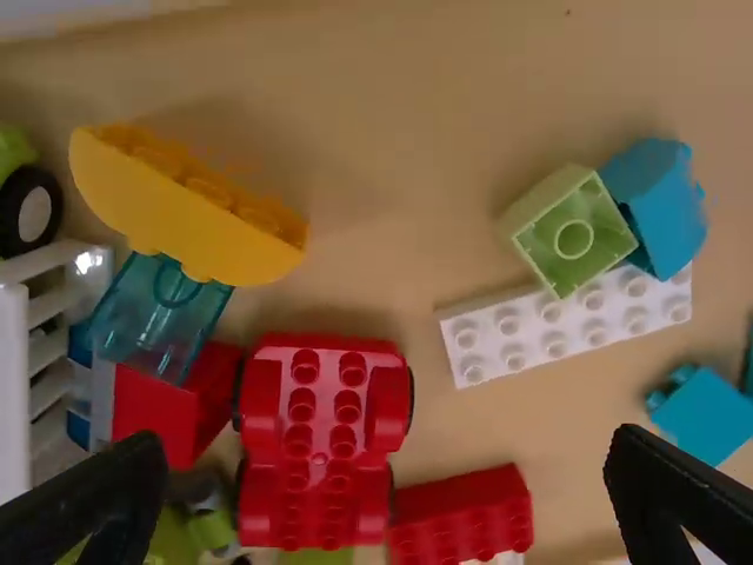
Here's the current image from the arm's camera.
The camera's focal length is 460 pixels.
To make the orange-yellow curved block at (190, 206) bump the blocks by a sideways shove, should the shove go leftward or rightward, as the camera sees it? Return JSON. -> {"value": "rightward"}
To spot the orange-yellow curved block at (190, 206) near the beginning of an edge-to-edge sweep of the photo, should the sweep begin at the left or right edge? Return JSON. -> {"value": "left"}
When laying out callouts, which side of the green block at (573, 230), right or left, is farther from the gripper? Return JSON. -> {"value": "right"}
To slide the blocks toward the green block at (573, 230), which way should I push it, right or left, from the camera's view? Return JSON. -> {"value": "right"}
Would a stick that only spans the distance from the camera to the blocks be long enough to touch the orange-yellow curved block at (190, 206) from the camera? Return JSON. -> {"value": "yes"}
